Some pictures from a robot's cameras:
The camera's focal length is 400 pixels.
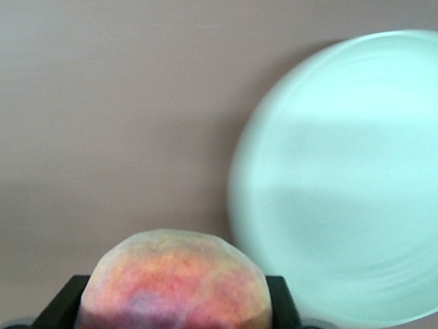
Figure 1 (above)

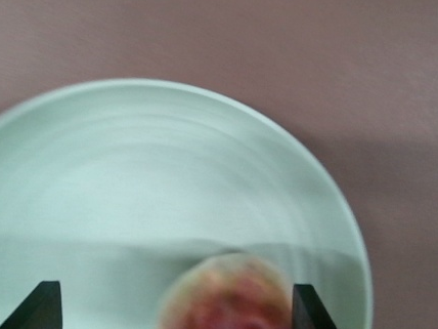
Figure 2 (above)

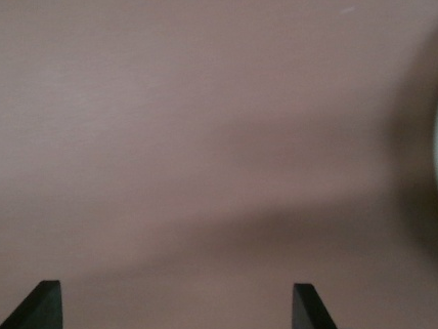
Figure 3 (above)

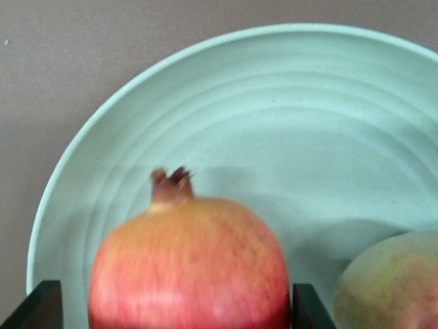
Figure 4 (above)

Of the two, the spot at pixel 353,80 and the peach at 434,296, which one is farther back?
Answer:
the spot at pixel 353,80
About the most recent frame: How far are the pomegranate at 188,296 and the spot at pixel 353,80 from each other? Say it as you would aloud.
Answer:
one hundred ten millimetres
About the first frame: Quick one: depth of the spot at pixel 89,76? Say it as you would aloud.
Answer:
two hundred seventy-eight millimetres
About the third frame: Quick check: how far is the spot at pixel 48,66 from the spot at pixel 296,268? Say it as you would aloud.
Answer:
two hundred sixteen millimetres
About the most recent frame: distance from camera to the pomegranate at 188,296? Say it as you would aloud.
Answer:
one hundred eighteen millimetres
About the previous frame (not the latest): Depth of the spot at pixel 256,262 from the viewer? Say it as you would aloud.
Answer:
two hundred seventy-two millimetres
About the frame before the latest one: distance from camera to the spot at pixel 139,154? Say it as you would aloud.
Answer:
two hundred sixty-six millimetres
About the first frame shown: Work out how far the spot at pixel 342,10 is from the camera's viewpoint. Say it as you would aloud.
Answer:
two hundred eighty-nine millimetres
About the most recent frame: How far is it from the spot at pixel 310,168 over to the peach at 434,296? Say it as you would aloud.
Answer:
seventy millimetres
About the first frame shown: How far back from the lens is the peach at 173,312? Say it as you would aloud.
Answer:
one hundred twenty-one millimetres
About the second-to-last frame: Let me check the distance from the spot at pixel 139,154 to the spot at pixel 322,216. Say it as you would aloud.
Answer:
one hundred twenty-eight millimetres
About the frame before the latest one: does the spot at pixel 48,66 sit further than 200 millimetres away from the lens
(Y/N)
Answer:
Y
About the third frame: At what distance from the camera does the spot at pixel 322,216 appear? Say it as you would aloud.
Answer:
two hundred sixty-four millimetres
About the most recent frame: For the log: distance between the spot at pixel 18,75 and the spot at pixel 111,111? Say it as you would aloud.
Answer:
sixty-three millimetres
